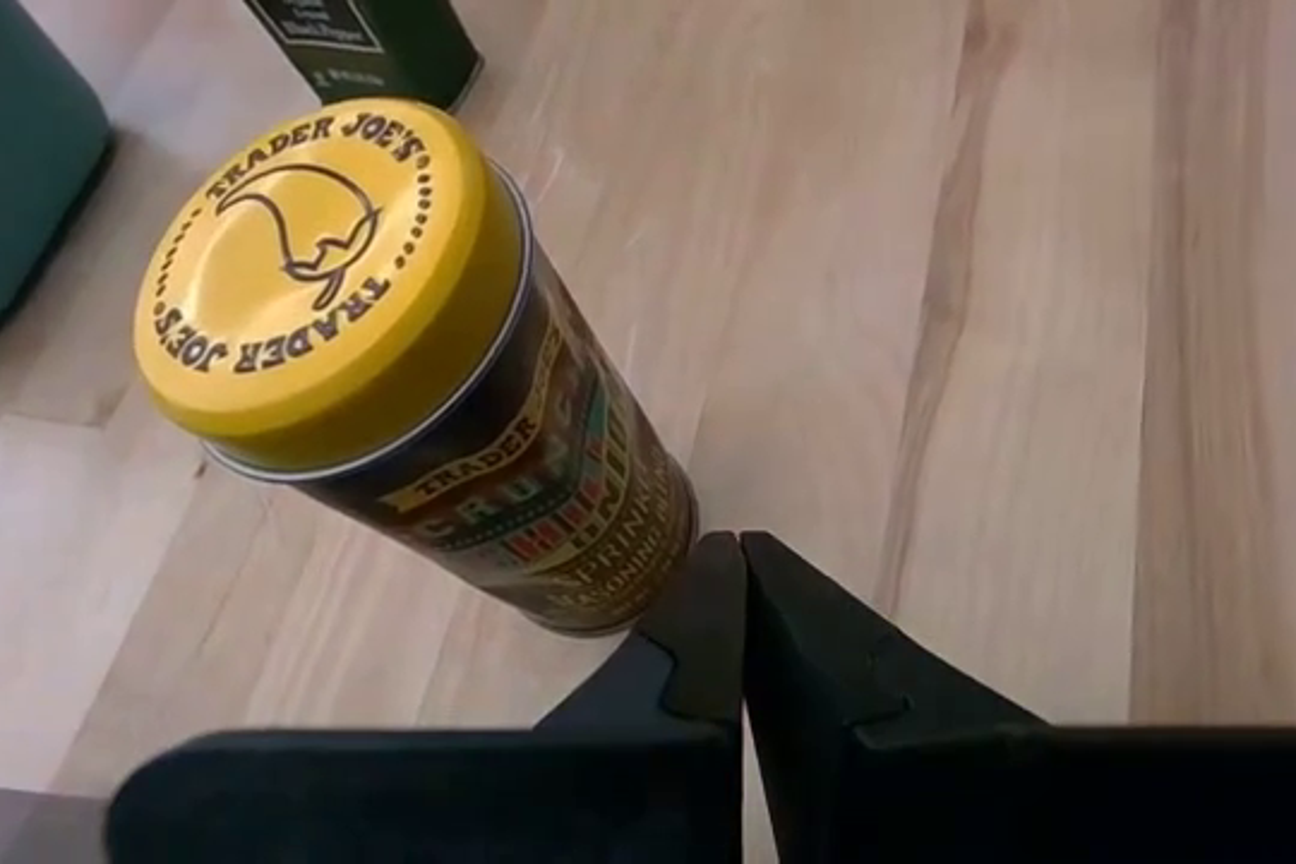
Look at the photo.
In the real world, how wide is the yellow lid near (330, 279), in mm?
approx. 45 mm
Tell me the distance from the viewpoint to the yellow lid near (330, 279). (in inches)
approx. 3.4 in
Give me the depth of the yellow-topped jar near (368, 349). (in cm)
approx. 8.0 cm
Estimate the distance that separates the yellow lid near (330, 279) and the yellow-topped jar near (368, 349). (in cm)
approx. 1.2 cm
